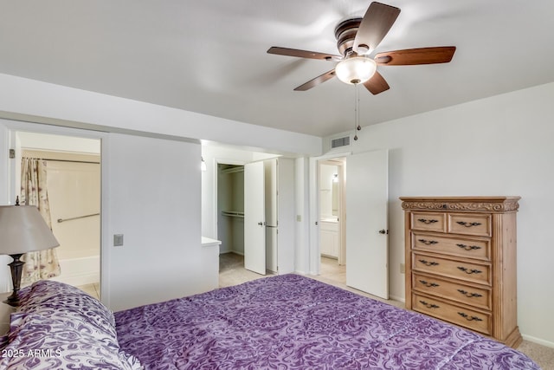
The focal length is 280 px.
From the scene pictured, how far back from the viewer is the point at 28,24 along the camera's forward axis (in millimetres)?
1656

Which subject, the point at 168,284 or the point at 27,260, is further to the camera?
the point at 27,260

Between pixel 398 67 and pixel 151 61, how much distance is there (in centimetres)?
188

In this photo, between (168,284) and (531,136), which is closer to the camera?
(531,136)

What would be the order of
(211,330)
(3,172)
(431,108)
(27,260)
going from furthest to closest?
(27,260)
(431,108)
(3,172)
(211,330)

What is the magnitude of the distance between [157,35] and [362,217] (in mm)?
3208

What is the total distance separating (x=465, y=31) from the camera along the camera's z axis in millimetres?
1738

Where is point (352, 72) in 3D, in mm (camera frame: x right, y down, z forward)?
(442, -657, 1662)

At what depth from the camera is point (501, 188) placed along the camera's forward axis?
2.81 m

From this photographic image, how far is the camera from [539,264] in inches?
102

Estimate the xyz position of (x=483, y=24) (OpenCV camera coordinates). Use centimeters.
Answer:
(121, -94, 167)

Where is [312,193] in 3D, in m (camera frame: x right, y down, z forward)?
(0.59, 0.15, 4.80)

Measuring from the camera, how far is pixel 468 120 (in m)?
3.03

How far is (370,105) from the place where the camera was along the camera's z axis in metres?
3.14

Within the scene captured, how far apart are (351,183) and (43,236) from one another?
3459 millimetres

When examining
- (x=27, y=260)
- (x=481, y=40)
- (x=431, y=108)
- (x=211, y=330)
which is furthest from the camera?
(x=27, y=260)

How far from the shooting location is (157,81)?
7.99ft

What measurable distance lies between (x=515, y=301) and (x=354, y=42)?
112 inches

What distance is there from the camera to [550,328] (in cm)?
253

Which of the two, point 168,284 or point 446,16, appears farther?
point 168,284

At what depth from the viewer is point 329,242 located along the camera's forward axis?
5.99 meters

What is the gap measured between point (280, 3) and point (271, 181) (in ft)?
12.2

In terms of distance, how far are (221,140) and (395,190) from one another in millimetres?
2293
